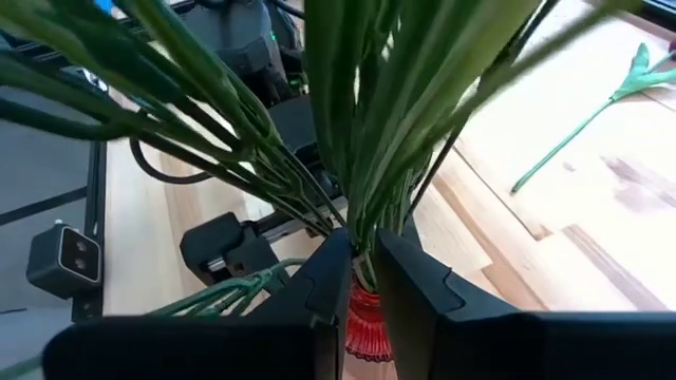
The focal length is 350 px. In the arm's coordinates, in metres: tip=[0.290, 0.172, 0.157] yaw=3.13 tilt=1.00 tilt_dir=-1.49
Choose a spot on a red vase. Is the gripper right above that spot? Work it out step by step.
Red vase: at (367, 343)
Where the gripper would land: (383, 355)
Error right in the image ≈ -0.007 m
Error up in the image ≈ -0.009 m (measured in the arm's xy plane; from this camera angle, the point appears above the landing spot)
Image right, in the arm's axes = (cos(yaw), sin(yaw)) = (cos(3.13), sin(3.13)) = (-1.000, 0.012)
Image up, in the arm's axes = (-sin(yaw), cos(yaw)) = (-0.012, -1.000)
Move = error right * image right + error up * image up = -0.007 * (-1.000, 0.012) + (-0.009) * (-0.012, -1.000) = (0.007, 0.009) m
New position = tip + move = (0.290, 0.172) + (0.007, 0.009) = (0.297, 0.181) m
Length of the move = sqrt(0.007^2 + 0.009^2) = 0.011 m
Lined up (within 0.02 m)? 0.011 < 0.02, so yes
